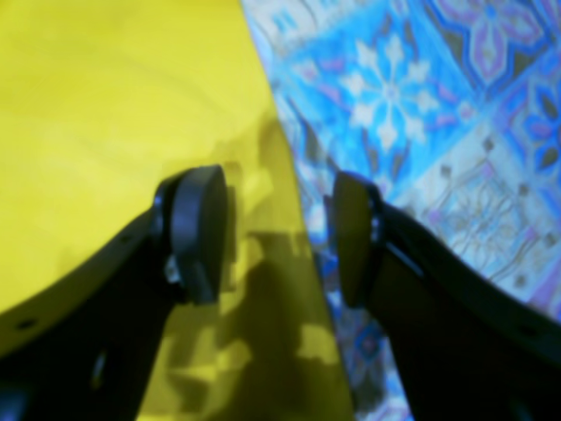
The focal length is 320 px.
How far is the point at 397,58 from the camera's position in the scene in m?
0.175

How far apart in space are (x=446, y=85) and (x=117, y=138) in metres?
0.174

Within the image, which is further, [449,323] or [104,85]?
[104,85]

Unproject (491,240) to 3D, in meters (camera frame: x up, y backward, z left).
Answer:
(-0.017, -0.179, -0.117)

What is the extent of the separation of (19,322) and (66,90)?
109mm

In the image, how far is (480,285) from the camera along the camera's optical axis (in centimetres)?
6.4

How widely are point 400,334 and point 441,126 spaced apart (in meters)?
0.138

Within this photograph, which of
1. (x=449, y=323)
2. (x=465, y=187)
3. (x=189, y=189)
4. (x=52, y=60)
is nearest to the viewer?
(x=449, y=323)

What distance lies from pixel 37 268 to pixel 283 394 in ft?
0.369

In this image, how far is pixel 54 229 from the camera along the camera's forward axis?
0.400ft

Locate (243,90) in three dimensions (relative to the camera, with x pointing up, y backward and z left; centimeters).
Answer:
(5.5, -14.6, 1.7)

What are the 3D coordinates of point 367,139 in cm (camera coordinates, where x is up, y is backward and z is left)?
(3.6, -16.5, -4.5)

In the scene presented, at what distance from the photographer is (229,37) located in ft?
0.480

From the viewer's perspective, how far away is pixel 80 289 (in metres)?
0.063

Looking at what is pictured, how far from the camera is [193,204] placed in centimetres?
8.4

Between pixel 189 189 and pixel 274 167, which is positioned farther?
pixel 274 167

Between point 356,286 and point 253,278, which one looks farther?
point 253,278

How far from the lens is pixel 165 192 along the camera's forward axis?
8.6 centimetres

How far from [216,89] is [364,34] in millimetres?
88

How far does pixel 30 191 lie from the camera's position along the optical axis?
121mm

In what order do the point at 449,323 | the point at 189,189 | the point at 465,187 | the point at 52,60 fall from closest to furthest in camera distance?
1. the point at 449,323
2. the point at 189,189
3. the point at 52,60
4. the point at 465,187

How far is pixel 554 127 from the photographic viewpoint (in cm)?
20.2

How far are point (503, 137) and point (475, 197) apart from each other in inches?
1.71
